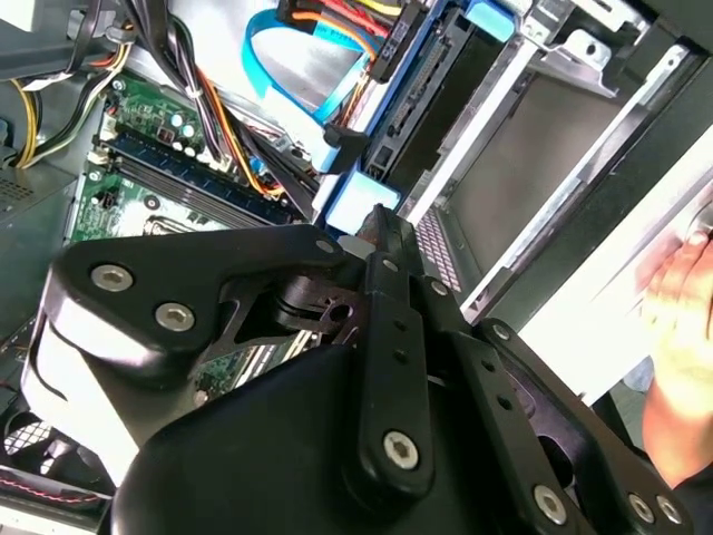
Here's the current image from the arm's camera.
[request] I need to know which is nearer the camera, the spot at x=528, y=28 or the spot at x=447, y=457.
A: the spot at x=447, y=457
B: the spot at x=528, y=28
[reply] A: the spot at x=447, y=457
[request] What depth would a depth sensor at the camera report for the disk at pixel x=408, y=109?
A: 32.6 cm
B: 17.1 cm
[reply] B: 17.1 cm
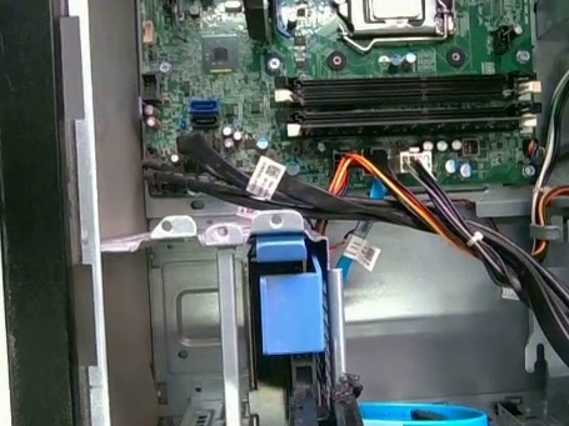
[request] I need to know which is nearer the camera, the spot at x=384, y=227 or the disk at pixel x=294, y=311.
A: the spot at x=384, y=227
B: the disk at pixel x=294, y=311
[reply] B: the disk at pixel x=294, y=311
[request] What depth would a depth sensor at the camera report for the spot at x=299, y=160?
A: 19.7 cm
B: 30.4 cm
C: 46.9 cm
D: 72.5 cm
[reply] B: 30.4 cm
